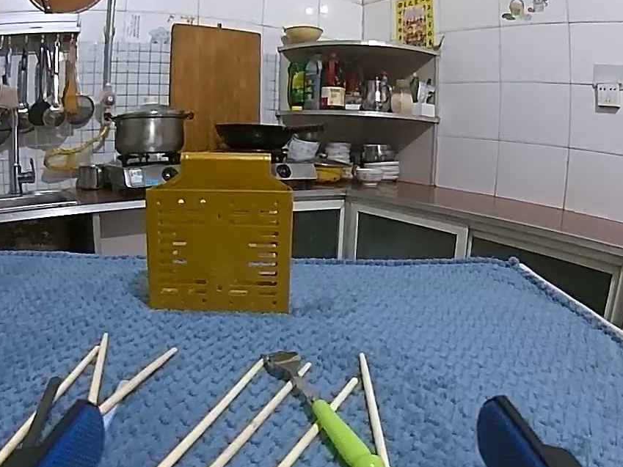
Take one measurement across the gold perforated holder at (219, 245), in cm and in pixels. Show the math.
Actual span ~ 14.9 cm
Opposite edges: (146, 230), (291, 233)
Span in pixels = sqrt((291 - 146)**2 + (233 - 230)**2) = 145 px
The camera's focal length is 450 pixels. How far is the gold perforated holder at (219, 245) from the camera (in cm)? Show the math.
Distance from the camera = focal length * actual span / span in pixels = 450 * 14.9 / 145 = 46.2 cm
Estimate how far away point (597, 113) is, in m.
1.279
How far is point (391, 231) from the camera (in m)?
1.514
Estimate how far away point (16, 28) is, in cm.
127.3
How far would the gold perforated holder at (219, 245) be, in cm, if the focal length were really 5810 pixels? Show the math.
Distance from the camera = focal length * actual span / span in pixels = 5810 * 14.9 / 145 = 597.0 cm
